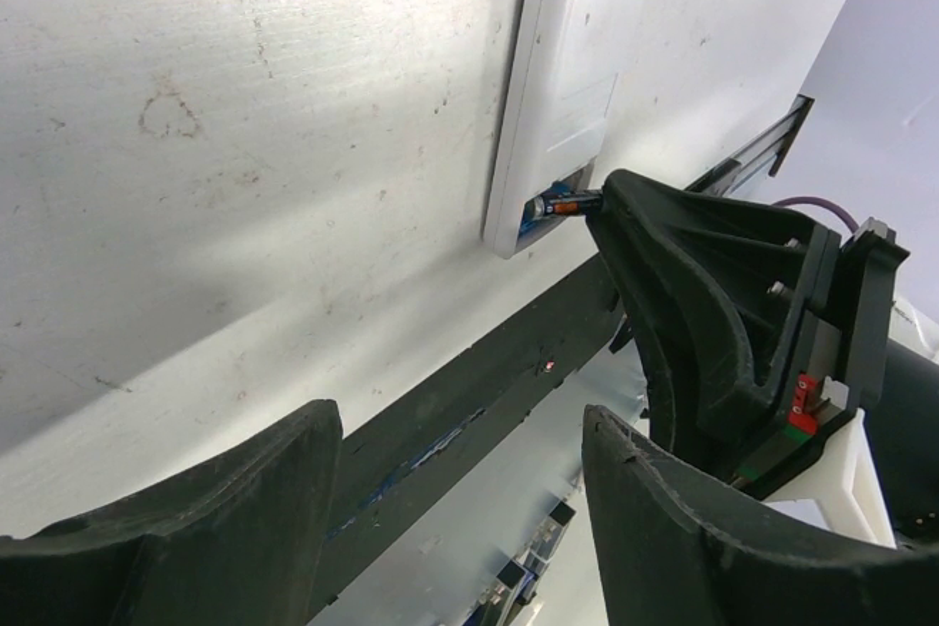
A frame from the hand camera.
Right or left: which way to slide the gripper toward the remote control at (564, 93)?
right

Is the dark battery at (567, 206) leftward or rightward of the gripper?
right

Would the hand remain short of the remote control at (564, 93) following a 50mm forward move along its axis? True or false?
True

How far in the gripper's pointing direction does the dark battery at (567, 206) lie beyond the fingertips, in mm?
116

